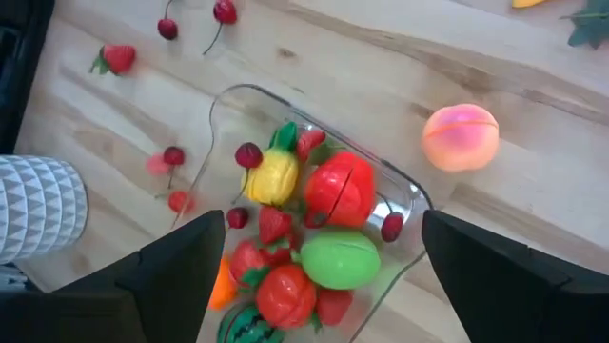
Turn the image upside down: which of the pink-orange peach at x=460, y=143 or the small strawberry at x=273, y=219 would now appear lower?
the pink-orange peach
If the pink-orange peach at x=460, y=143 were moved to the opposite side of the gripper, would it then be to the left of the gripper from the camera's view?
yes
If this photo were flipped top-to-bottom, would the pink-orange peach at x=460, y=143 appear to the right or left of the small strawberry at x=273, y=219?
right
